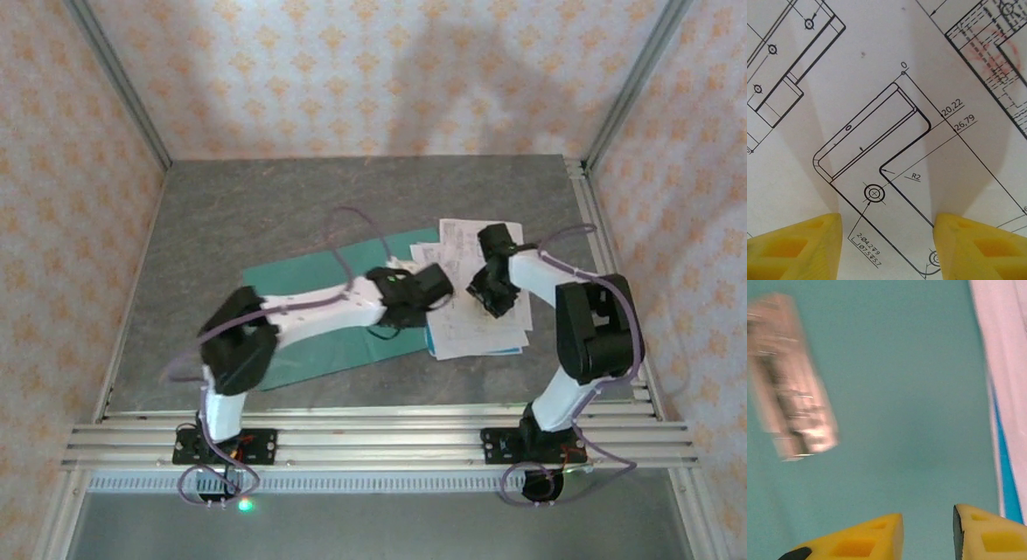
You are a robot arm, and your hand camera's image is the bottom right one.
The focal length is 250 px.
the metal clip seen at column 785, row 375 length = 10 cm
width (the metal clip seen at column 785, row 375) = 4 cm
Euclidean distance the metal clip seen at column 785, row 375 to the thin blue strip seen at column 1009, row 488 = 16 cm
